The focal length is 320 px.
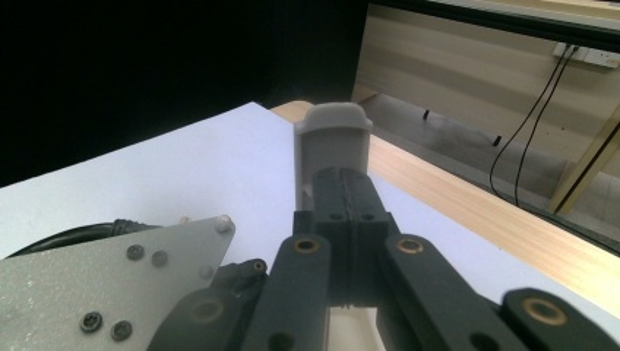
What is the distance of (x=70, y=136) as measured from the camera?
0.616 meters

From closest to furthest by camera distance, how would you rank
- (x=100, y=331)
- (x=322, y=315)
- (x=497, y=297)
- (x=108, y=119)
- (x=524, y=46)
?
(x=322, y=315) < (x=100, y=331) < (x=497, y=297) < (x=108, y=119) < (x=524, y=46)

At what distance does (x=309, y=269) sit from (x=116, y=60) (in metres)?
0.720

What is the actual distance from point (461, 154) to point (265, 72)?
1.136 m

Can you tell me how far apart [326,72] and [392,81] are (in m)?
0.452

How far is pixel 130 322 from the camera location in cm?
7.9

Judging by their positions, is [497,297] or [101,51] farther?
[101,51]

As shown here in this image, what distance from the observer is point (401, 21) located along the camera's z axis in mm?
1331

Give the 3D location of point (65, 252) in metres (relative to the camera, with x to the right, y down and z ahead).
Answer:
(-0.067, 0.021, 0.086)

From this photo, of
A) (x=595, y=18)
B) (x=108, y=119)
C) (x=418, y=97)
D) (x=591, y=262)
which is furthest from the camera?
(x=418, y=97)

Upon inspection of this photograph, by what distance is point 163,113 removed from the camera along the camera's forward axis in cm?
74.3

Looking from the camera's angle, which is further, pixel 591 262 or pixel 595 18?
pixel 595 18

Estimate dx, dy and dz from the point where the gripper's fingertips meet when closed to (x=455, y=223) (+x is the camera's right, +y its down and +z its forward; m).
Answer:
(0.138, 0.042, 0.207)

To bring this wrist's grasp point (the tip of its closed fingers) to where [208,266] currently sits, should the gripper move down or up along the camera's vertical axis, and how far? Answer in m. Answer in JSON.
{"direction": "down", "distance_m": 0.022}

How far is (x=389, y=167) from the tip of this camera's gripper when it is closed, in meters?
0.329

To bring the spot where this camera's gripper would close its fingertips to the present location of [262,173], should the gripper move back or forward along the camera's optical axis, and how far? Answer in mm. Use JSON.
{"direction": "forward", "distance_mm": 261}

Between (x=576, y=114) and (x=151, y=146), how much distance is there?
133.5 cm

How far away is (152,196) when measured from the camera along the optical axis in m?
0.338

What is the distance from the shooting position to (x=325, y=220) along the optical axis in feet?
0.266

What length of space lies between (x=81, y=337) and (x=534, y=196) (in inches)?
64.21

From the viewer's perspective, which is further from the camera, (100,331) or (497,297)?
(497,297)

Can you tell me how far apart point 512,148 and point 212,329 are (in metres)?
1.906

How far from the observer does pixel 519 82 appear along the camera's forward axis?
3.780 feet

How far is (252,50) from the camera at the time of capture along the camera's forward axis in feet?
2.863

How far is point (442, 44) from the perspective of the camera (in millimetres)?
1269

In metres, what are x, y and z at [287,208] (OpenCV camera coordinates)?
(-0.023, 0.034, 0.330)

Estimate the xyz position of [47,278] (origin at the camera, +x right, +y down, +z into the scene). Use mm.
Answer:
(-66, 26, 80)
